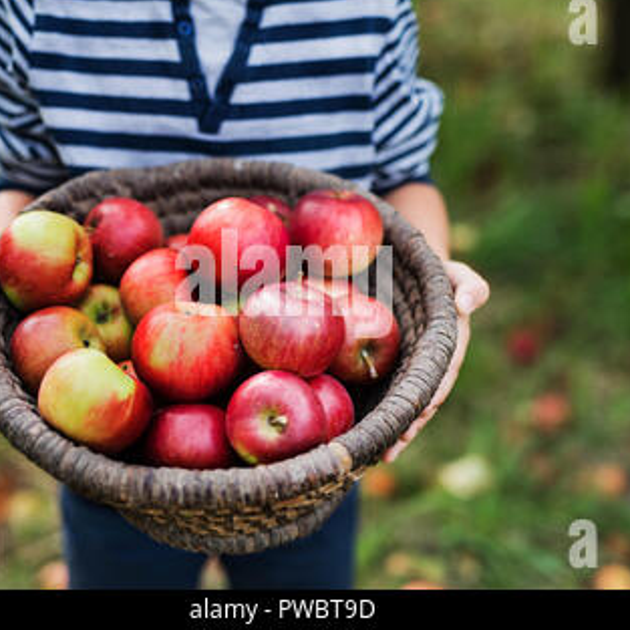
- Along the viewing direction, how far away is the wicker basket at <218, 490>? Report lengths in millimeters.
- Maybe 767 millimeters.
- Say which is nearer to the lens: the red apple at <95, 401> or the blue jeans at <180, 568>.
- The red apple, it seems.
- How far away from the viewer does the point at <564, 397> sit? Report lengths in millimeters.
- The point at <564, 397> sits about 1525 millimeters away.
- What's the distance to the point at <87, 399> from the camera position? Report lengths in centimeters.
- 81.3 centimeters or so.
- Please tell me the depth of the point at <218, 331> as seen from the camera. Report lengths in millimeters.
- Its depth is about 878 millimeters.
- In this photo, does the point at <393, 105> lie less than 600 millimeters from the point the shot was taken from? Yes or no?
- no
